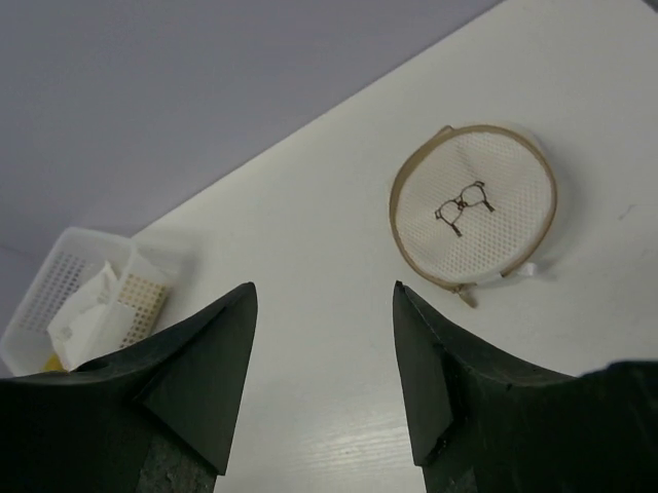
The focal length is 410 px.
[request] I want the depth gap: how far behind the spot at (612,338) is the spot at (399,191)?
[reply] 0.133 metres more distance.
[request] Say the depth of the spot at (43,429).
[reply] The depth is 0.049 metres.
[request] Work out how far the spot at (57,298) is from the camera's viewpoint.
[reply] It's 0.813 metres away.
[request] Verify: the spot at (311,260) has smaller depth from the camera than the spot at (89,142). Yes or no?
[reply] yes
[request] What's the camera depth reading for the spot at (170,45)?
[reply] Depth: 0.544 metres.
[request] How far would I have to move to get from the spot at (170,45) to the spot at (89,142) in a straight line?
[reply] Looks like 0.237 metres.
